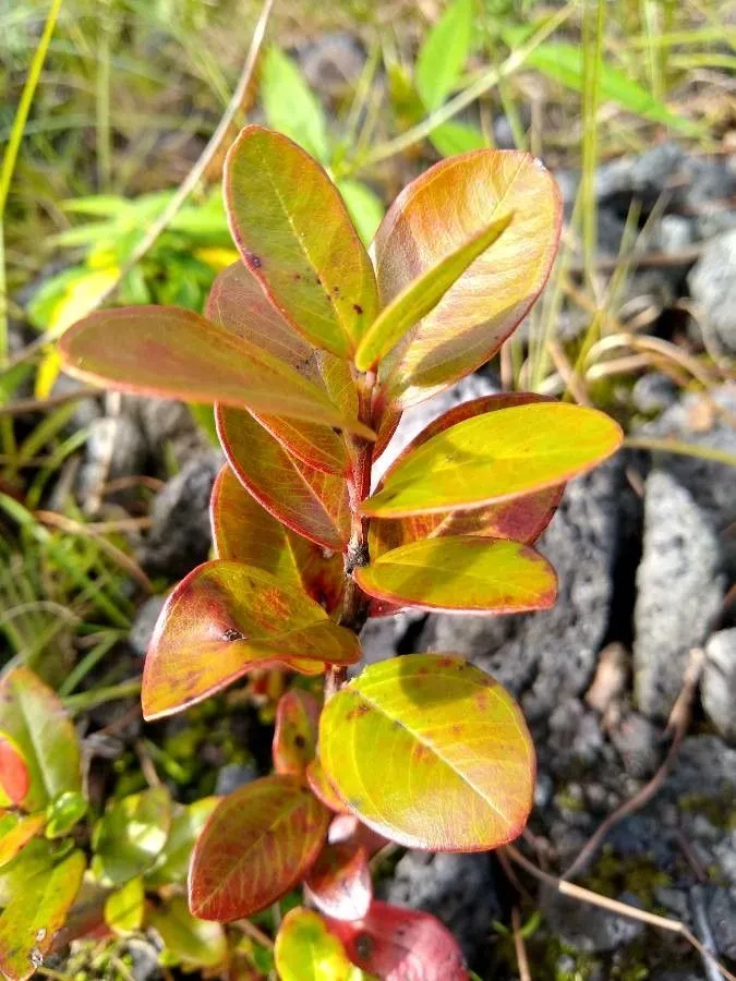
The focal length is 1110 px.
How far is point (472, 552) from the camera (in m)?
0.177
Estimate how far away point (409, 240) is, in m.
0.181
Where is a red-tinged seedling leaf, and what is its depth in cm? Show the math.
Location: (190, 363)
Edges: (68, 330), (369, 431)
Size in pixels = sqrt((369 - 68)**2 + (431 - 330)**2) = 317 px
Actual size ~ 4.2 cm
Depth = focal length * actual size / size in pixels = 1110 * 4.2 / 317 = 14.7 cm
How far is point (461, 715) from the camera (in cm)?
18.8
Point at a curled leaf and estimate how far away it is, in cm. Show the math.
Location: (233, 636)
Edges: (146, 657), (325, 614)
Size in pixels = sqrt((325 - 146)**2 + (657 - 614)**2) = 184 px
Actual size ~ 2.9 cm
Depth = focal length * actual size / size in pixels = 1110 * 2.9 / 184 = 17.5 cm
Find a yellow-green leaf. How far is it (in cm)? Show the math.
Location: (496, 459)
Edges: (363, 505), (616, 424)
Size in pixels = sqrt((616 - 363)**2 + (505 - 424)**2) = 266 px
Actual size ~ 3.8 cm
Depth = focal length * actual size / size in pixels = 1110 * 3.8 / 266 = 15.9 cm
